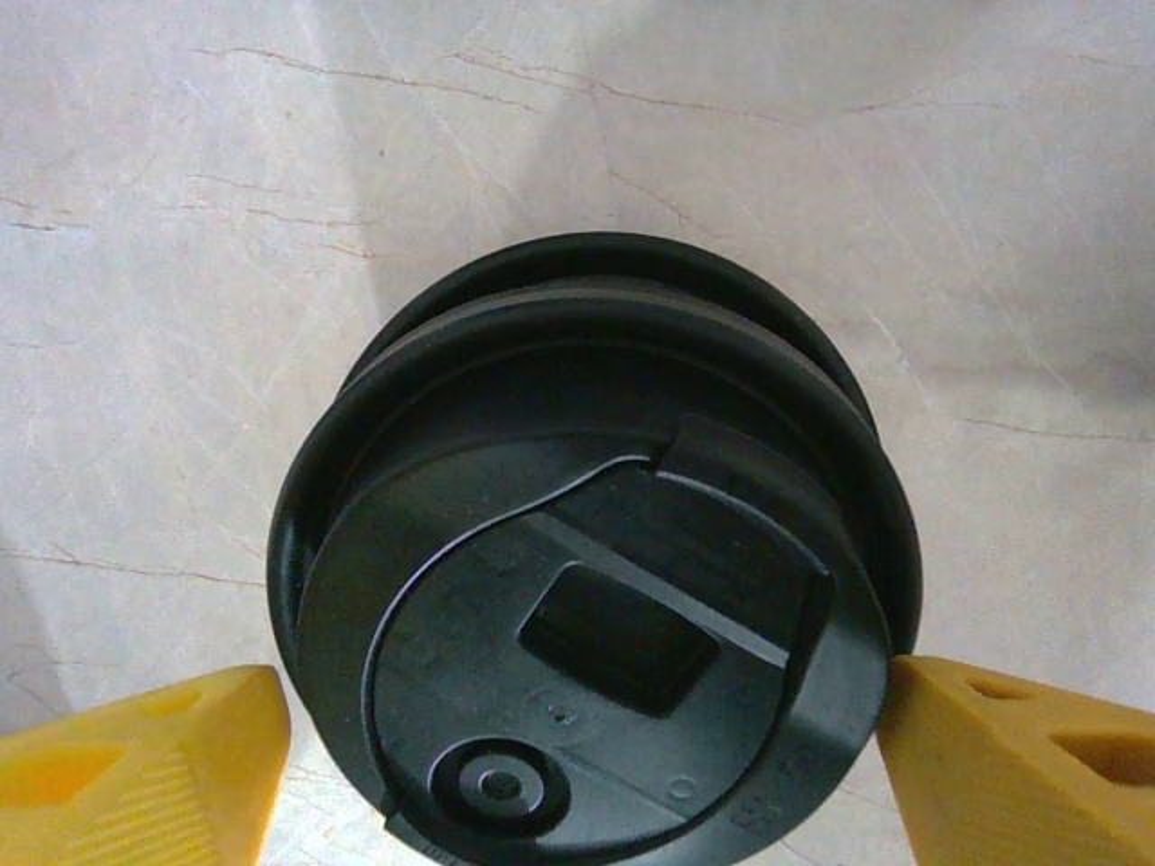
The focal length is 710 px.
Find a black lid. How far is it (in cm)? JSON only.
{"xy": [596, 551], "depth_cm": 7.8}
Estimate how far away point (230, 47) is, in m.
0.147
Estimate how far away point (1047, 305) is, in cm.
15.2
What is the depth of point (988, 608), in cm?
16.7
